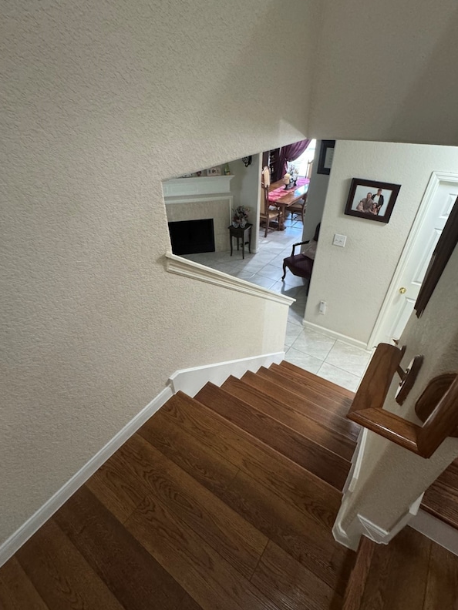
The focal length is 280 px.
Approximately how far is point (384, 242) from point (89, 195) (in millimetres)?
2727

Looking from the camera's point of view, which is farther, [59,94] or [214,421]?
[214,421]

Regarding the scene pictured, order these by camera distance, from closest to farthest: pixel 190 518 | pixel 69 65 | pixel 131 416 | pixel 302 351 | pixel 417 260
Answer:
pixel 69 65
pixel 190 518
pixel 131 416
pixel 417 260
pixel 302 351

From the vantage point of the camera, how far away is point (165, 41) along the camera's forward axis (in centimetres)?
88

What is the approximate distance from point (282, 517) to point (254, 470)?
0.23 metres

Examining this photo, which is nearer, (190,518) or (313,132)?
(190,518)

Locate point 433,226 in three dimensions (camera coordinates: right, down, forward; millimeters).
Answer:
(1852, -711, 2532)

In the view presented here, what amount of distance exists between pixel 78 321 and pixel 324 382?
2.36 metres

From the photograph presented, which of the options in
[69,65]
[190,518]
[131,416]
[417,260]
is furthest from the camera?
[417,260]

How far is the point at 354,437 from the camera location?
6.40ft

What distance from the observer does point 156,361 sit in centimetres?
147

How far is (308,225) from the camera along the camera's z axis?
4.70m

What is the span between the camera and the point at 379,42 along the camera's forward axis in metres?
1.27

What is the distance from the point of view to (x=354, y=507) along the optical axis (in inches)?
39.6

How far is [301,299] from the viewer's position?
14.4 feet

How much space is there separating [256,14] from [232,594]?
218cm

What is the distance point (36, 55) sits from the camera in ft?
2.20

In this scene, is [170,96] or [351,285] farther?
[351,285]

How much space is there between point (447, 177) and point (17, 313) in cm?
299

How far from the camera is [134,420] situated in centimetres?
148

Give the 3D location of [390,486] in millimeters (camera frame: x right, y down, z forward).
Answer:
(499, 562, 849)

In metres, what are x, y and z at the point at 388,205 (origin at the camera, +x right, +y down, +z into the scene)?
(1.47, -0.91, 2.58)

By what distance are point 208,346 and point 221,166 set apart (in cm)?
423
